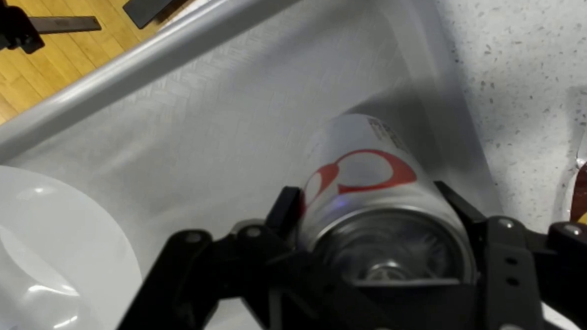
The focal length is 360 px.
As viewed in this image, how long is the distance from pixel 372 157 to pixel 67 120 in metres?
0.200

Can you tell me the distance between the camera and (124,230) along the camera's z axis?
0.277 metres

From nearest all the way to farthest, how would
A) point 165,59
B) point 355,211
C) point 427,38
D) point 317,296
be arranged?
point 317,296
point 355,211
point 427,38
point 165,59

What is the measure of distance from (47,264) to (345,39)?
0.629 ft

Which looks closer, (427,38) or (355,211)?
(355,211)

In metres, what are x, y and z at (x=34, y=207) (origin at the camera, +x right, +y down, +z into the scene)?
(-0.137, 0.023, 0.193)

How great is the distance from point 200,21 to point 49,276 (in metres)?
0.256

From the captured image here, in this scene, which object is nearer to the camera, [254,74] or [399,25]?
[399,25]

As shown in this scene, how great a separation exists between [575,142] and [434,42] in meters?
0.110

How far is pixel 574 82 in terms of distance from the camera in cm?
20.0

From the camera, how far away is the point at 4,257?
30.0 centimetres

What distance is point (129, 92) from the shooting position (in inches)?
8.96

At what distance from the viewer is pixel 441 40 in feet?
0.617

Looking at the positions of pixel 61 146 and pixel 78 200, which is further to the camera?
pixel 61 146

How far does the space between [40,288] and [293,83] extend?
0.918ft

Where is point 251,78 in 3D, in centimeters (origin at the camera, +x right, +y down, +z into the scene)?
(-2.5, -5.2, 21.8)

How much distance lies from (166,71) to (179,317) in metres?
0.173

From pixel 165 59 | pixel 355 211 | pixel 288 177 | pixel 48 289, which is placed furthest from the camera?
pixel 48 289

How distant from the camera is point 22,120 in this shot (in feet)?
0.743

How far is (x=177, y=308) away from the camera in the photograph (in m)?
0.088

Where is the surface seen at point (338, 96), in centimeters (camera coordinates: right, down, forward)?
(2.7, -4.1, 21.6)

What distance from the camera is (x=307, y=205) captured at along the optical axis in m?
0.142

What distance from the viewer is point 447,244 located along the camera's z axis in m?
0.123
